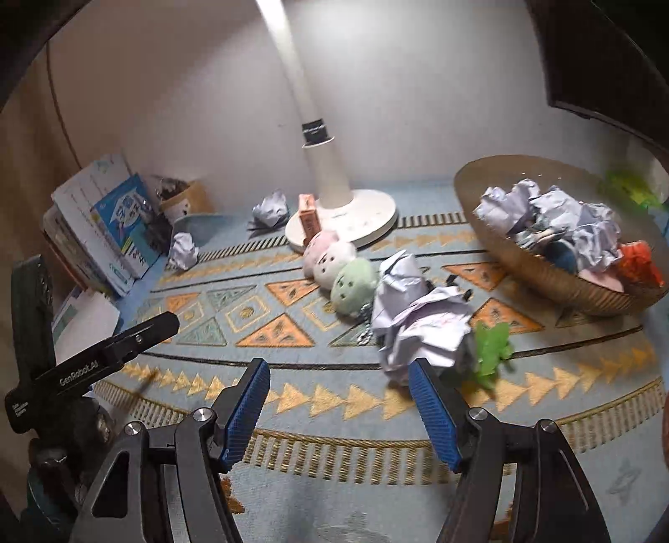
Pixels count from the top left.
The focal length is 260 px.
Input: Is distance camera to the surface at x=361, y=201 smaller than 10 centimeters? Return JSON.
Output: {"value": false}
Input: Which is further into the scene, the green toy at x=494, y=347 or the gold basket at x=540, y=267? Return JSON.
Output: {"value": "green toy"}
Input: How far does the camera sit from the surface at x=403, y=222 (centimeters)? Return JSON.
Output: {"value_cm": 31.9}
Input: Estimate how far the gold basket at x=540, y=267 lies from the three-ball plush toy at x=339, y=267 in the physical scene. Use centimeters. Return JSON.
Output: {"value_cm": 16.6}
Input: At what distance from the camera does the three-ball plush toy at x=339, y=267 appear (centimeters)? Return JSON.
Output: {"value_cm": 23.1}
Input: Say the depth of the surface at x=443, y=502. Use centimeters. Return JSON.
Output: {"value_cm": 10.6}
